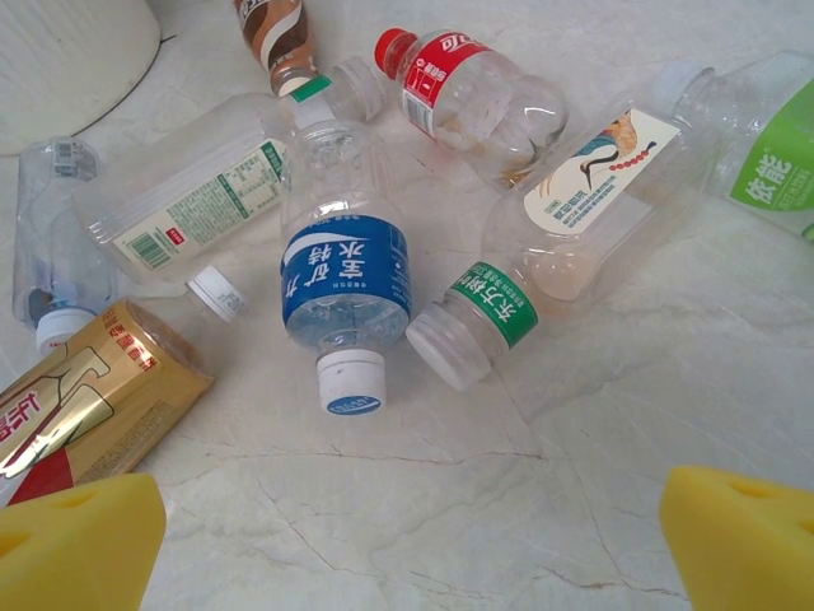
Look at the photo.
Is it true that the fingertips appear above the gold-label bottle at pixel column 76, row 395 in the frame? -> no
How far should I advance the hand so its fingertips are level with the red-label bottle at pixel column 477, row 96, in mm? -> 223 mm
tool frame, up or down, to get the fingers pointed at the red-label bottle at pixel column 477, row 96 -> up
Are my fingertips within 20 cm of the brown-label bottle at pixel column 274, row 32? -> no
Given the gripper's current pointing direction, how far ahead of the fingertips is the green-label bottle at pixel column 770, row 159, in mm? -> 159 mm
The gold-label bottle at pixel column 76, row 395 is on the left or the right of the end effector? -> left
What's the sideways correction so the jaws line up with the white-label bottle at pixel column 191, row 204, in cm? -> left 12.7 cm
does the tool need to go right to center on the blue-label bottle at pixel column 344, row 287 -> no
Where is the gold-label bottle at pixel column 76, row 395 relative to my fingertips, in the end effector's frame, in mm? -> left 152 mm, down 66 mm and forward 120 mm
